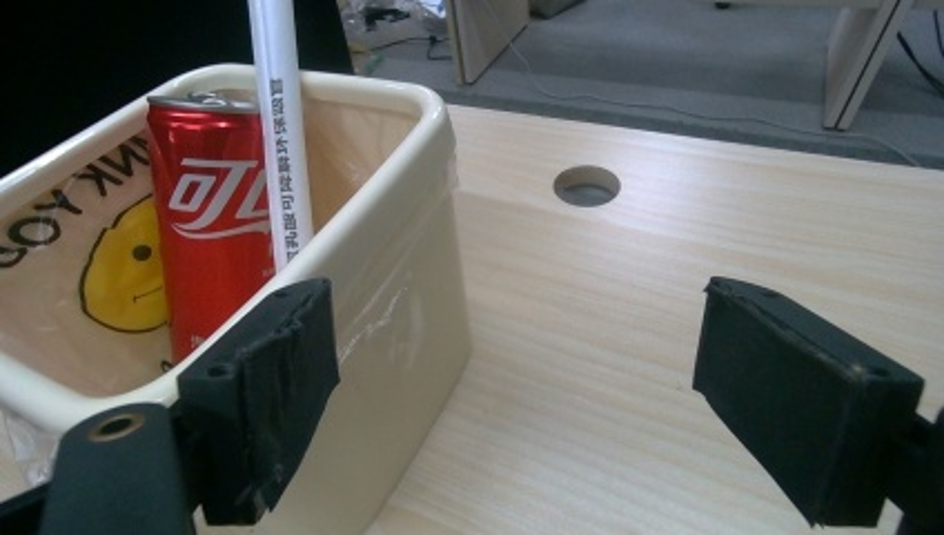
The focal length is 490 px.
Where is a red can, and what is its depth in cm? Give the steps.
Location: (217, 239)
Endpoints: (161, 230), (267, 218)
Size in the image = √((267 - 161)² + (230 - 218)²) = 107 px
Real size ≈ 4.4 cm
Depth = focal length · real size / size in the image = 490 · 4.4 / 107 = 20.1 cm
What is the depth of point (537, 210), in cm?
35.5
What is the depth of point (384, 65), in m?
1.937
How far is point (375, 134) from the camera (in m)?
0.214
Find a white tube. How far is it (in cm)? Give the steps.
Location: (279, 134)
Endpoints: (263, 136), (300, 132)
Size in the image = √((300 - 263)² + (136 - 132)²) = 37 px
Real size ≈ 1.6 cm
Depth = focal length · real size / size in the image = 490 · 1.6 / 37 = 21.2 cm
